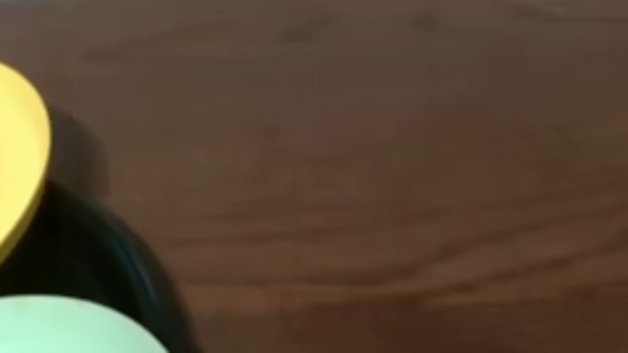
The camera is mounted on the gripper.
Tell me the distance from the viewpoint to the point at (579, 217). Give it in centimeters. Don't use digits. thirty-seven centimetres
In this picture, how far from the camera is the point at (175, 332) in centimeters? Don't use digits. thirty-one centimetres
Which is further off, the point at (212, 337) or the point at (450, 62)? the point at (450, 62)
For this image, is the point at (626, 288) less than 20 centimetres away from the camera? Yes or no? no
